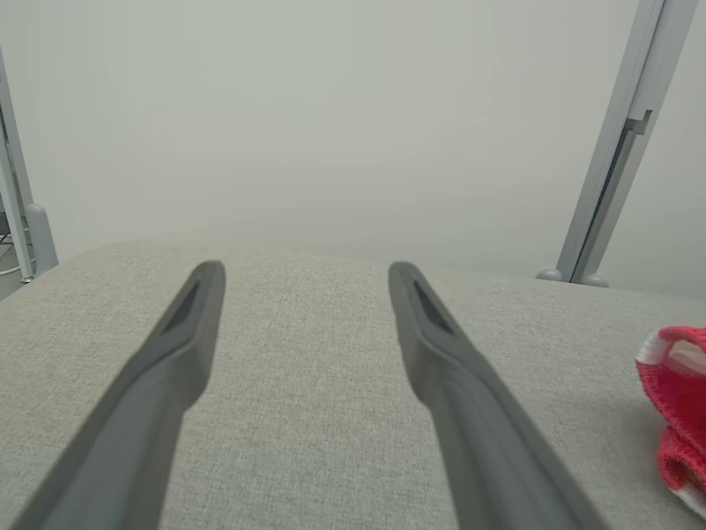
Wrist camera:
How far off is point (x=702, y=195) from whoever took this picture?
~66.3 centimetres

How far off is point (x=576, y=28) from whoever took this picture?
~57.7 centimetres

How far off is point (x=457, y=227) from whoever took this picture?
~72.9 centimetres

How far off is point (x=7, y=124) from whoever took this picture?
~73.8 centimetres

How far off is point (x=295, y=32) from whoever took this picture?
~61.3 centimetres

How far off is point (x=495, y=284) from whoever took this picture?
~43.4 centimetres

